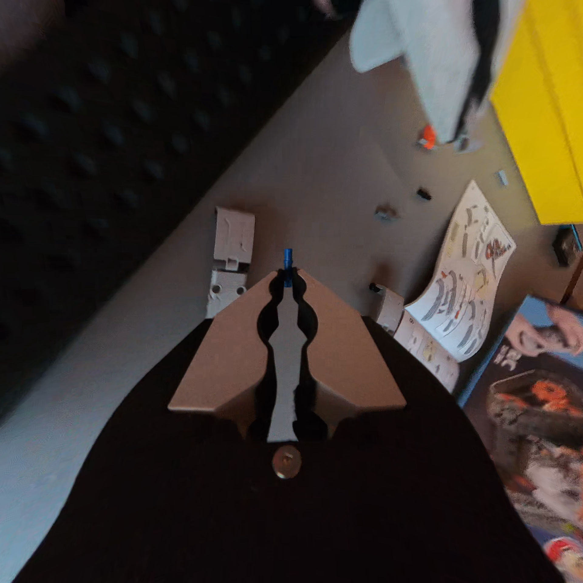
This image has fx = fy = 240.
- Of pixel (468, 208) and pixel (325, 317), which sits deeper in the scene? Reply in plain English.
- I think pixel (468, 208).
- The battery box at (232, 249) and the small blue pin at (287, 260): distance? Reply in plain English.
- Around 4.2 centimeters, point to point.
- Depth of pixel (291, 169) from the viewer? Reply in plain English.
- 19.8 centimeters, roughly.
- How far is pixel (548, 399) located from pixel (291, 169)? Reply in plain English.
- Roughly 33.2 centimeters.
